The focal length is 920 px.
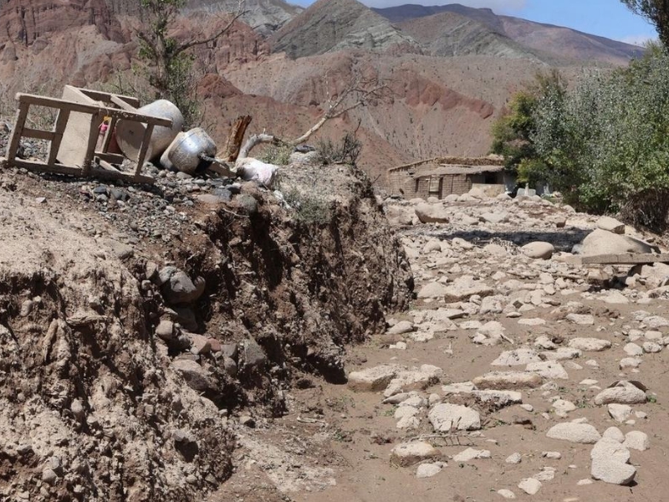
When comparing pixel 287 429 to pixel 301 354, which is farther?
pixel 301 354

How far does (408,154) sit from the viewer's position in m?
49.5

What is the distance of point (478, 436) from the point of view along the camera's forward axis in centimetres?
582

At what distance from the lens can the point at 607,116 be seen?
50.3ft

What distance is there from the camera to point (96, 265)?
4.66m

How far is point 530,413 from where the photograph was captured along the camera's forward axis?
20.6 ft

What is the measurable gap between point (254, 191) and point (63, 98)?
1.53 m

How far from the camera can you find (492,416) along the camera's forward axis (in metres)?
6.20

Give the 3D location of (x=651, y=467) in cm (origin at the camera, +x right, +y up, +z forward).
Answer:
(186, -127, 536)

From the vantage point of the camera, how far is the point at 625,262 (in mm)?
11182

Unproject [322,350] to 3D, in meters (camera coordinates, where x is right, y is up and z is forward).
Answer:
(-0.09, -0.74, 6.76)

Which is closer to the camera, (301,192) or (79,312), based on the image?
(79,312)

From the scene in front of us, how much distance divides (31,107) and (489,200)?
1080 centimetres

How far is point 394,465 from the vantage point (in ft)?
17.6

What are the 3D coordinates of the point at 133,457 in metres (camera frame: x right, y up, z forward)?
(-0.89, -0.91, 4.05)

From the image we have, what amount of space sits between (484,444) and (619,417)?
1091 mm

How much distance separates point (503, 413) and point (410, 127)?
48.1 metres

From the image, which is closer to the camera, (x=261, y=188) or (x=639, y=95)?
(x=261, y=188)

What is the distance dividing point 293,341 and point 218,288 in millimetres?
860

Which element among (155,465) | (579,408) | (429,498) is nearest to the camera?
(155,465)

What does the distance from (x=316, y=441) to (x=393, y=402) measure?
1.04 metres

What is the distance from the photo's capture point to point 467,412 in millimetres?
6052

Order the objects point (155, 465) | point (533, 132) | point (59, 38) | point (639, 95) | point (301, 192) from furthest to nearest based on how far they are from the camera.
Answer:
1. point (59, 38)
2. point (533, 132)
3. point (639, 95)
4. point (301, 192)
5. point (155, 465)
